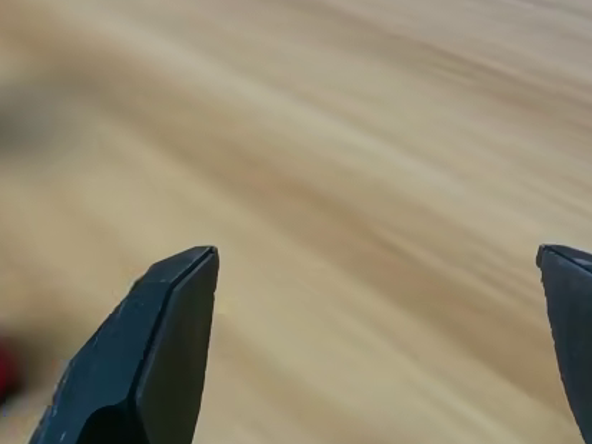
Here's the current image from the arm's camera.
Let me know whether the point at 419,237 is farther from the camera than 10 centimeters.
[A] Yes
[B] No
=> [A]
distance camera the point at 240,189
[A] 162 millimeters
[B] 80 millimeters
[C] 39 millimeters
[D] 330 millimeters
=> [D]
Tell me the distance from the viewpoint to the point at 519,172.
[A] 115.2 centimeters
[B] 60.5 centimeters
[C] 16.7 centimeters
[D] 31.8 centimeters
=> [D]
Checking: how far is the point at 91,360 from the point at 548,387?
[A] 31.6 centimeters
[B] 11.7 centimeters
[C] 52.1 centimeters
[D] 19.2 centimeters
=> [D]
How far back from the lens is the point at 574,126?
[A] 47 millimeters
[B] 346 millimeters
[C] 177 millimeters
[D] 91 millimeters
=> [B]
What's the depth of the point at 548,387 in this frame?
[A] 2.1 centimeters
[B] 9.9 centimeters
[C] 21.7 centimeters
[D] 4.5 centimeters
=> [C]
